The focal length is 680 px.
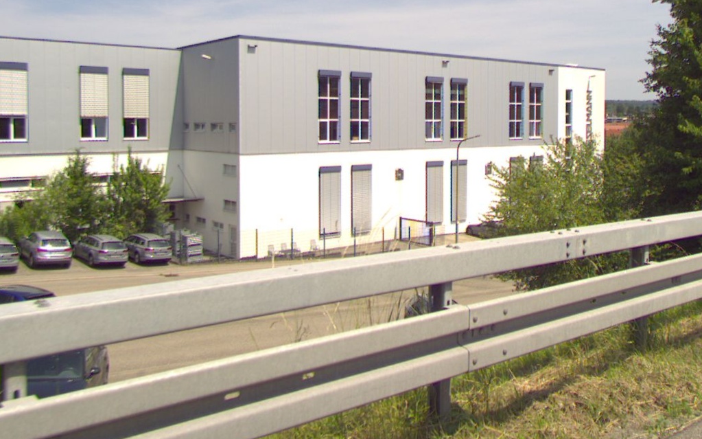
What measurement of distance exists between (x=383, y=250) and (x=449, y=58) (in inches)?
763

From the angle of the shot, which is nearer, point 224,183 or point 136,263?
point 136,263

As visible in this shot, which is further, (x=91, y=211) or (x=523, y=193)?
(x=91, y=211)

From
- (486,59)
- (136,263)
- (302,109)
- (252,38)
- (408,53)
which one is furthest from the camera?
(486,59)

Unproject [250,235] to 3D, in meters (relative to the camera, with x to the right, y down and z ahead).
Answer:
(-6.99, 1.03, 48.52)

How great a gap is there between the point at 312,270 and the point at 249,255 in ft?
31.4

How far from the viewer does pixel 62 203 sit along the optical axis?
3983cm

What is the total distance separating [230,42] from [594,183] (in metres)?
32.2

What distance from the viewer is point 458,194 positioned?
52356 mm

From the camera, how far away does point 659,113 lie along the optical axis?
806 inches

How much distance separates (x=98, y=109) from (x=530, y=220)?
40.4 meters

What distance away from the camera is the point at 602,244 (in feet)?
61.6

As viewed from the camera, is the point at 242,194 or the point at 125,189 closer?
the point at 125,189

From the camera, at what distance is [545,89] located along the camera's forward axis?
66.5 meters

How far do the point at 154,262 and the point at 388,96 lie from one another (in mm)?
23646

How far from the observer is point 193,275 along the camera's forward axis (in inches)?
1458

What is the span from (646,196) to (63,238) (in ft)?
95.9

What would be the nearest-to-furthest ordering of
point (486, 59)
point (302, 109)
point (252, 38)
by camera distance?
1. point (252, 38)
2. point (302, 109)
3. point (486, 59)

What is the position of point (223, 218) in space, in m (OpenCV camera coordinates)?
(-9.10, -0.11, 49.98)

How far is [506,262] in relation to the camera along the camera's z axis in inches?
824

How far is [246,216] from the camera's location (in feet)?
158

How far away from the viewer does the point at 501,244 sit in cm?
2166

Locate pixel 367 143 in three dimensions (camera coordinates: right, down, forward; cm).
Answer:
(133, -580, 5380)
